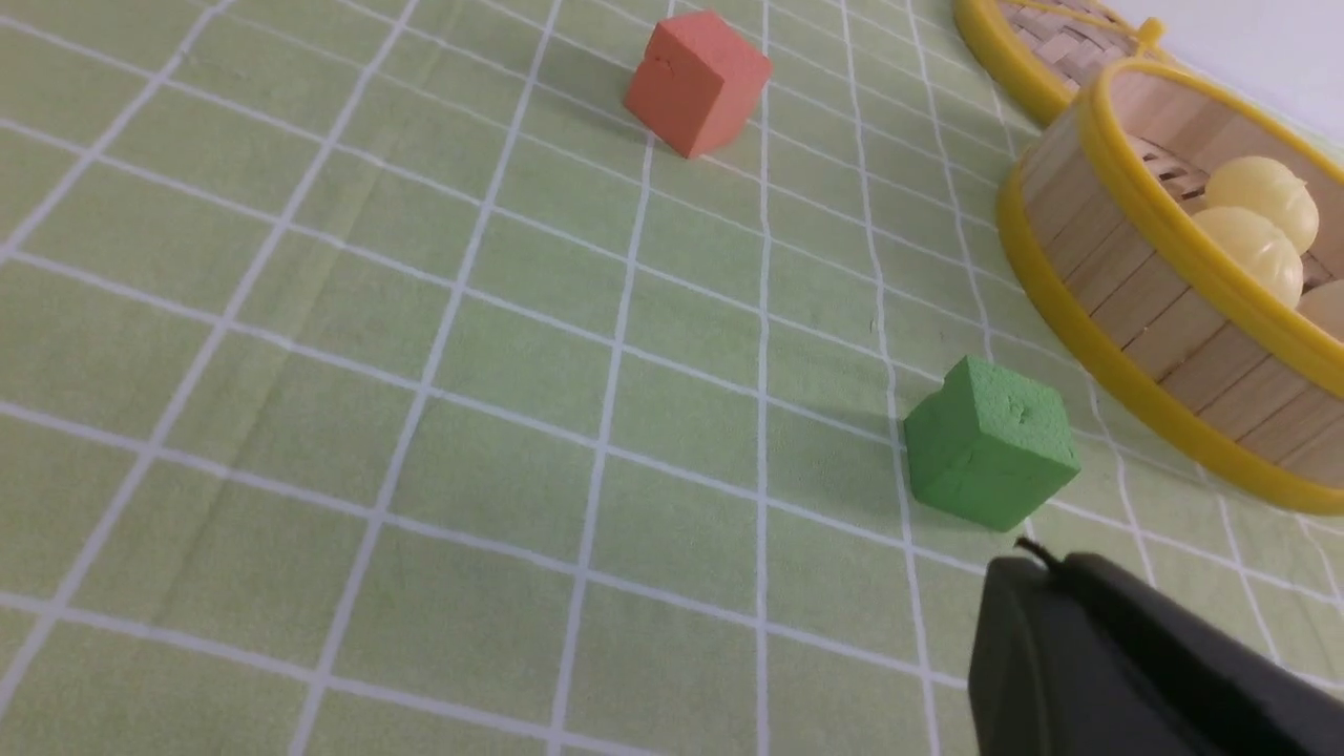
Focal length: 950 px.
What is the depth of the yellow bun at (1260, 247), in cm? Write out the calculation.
Real size ≈ 4.6 cm
Edge pixels: (1215, 207), (1301, 285)
Size in pixels = √((1301 − 1215)² + (285 − 207)²) = 116 px
Distance = focal length × real size ÷ size in pixels = 950 × 4.6 ÷ 116 = 37.7 cm
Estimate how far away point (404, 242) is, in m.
0.264
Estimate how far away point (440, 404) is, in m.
0.233
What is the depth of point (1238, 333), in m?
0.344
